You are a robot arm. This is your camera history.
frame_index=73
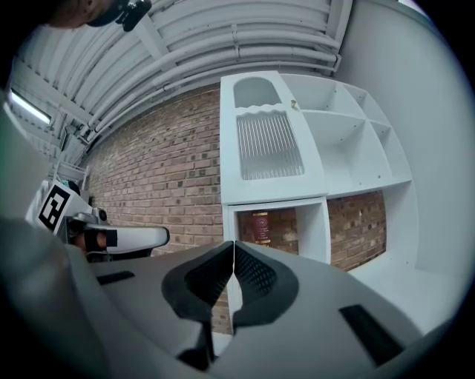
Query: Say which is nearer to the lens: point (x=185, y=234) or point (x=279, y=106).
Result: point (x=279, y=106)
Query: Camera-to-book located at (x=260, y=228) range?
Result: 11.8 in
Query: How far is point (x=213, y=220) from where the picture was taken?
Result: 23.9 in
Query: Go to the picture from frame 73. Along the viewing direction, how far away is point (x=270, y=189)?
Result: 11.1 in
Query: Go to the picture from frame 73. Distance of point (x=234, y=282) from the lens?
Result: 9.9 in
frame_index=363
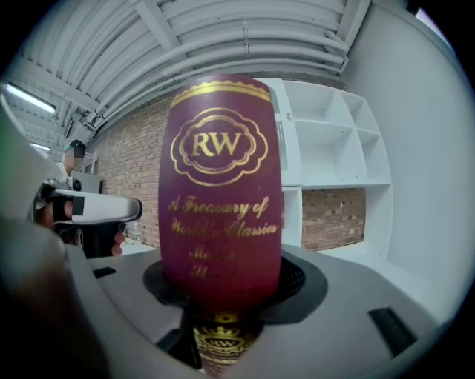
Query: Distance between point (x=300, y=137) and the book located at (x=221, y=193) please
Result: 29.4 in
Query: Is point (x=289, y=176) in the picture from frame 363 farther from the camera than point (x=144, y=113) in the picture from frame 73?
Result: nope
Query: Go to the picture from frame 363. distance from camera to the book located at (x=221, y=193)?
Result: 2.1 in
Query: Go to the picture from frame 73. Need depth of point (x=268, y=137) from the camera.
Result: 13.0 in
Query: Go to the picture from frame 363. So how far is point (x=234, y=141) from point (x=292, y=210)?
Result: 21.4 in
